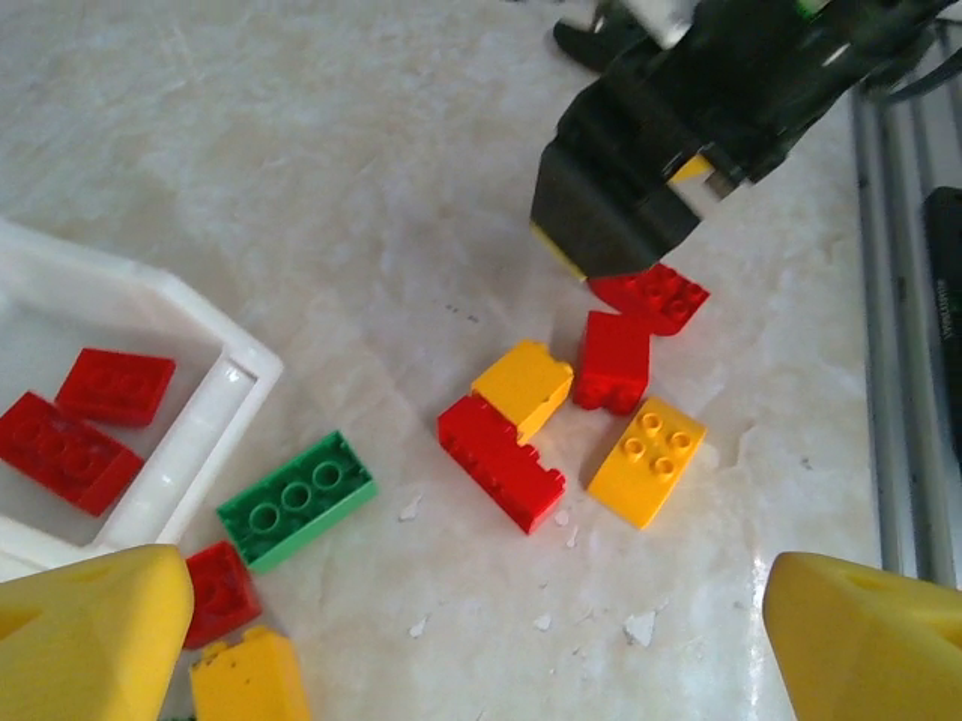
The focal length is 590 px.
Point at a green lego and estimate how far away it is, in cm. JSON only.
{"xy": [316, 488], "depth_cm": 26.8}
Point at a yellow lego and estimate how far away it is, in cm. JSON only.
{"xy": [636, 479], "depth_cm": 27.3}
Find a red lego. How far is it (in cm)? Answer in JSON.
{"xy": [48, 443], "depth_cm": 27.1}
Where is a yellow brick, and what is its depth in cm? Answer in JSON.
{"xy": [245, 682], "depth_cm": 21.8}
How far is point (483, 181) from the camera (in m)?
0.392
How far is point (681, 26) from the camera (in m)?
0.202
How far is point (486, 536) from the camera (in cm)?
27.7
